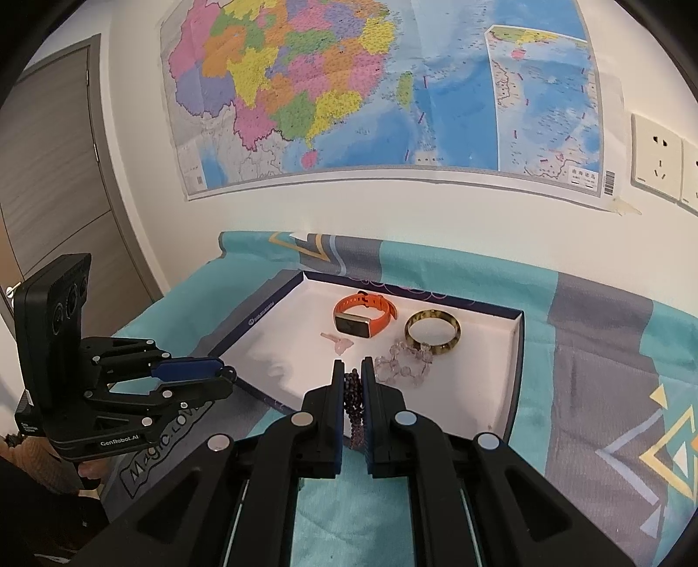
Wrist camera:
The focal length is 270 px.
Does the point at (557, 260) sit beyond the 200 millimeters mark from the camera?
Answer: Yes.
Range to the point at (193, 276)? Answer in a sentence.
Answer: The point at (193, 276) appears at a camera distance of 519 millimeters.
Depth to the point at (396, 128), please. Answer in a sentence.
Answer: The distance from the camera to the point at (396, 128) comes out to 283 millimeters.
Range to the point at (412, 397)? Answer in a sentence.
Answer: Measured from the camera, the point at (412, 397) is 224 millimeters away.
